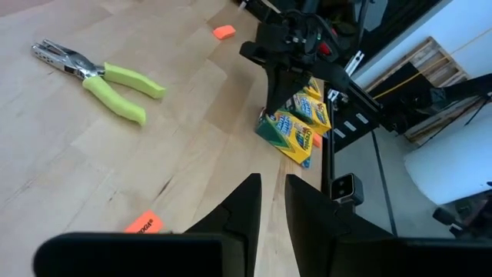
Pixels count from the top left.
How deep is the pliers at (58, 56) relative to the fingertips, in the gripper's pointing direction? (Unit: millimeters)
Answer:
~181 millimeters.
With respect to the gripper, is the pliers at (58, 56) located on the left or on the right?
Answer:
Left.
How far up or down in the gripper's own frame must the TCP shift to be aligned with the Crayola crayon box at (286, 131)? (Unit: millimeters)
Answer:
72 millimeters down.
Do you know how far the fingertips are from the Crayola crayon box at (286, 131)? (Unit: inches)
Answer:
~12.3 inches.
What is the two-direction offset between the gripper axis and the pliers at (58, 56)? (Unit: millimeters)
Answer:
214 millimeters left, 50 millimeters up.
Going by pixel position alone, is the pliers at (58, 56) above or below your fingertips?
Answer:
Above.
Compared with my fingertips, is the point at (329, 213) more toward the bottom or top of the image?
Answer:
Bottom.
